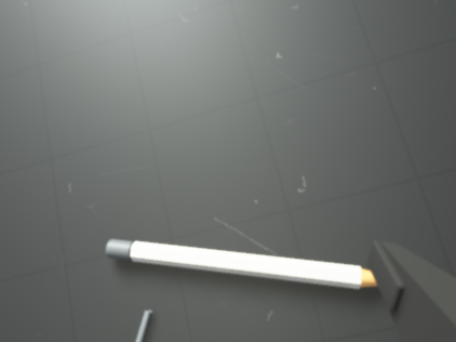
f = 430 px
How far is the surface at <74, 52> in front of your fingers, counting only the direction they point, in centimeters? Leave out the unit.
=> 15.7
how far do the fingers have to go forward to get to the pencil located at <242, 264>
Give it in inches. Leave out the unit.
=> 2.4
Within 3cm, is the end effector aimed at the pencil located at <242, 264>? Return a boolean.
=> False
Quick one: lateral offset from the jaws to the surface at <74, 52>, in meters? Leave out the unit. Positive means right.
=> -0.059
